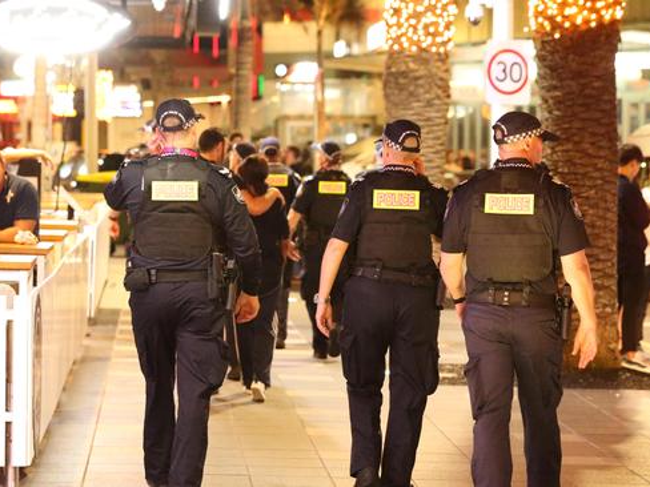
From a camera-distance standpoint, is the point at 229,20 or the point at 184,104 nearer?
the point at 184,104

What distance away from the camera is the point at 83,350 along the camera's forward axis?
600 inches

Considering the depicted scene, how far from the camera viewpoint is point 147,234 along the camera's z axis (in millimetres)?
8511

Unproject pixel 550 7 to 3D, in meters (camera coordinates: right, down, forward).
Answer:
(1.93, -2.02, 14.40)

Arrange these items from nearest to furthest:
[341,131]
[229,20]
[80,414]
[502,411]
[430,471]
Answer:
[502,411]
[430,471]
[80,414]
[229,20]
[341,131]

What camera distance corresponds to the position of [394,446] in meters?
8.74

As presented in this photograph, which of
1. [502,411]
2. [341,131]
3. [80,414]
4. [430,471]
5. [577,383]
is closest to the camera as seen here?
[502,411]

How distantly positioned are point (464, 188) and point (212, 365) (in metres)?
1.53

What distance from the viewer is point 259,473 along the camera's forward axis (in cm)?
947

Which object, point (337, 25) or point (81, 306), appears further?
point (337, 25)

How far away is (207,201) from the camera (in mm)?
8528

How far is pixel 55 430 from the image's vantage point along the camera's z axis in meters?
10.7

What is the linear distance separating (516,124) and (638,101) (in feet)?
121

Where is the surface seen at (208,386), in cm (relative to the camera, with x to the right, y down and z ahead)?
(-58, 71, 836)

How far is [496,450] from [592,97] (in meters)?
7.16

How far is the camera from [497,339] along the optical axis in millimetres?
7877

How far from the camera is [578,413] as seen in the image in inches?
478

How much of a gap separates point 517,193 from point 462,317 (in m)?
0.65

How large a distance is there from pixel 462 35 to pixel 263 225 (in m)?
45.2

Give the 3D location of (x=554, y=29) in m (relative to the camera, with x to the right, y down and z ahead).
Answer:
(1.99, -1.85, 14.60)

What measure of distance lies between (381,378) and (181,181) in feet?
4.96

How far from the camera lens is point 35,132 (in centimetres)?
2026

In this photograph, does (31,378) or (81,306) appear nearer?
(31,378)
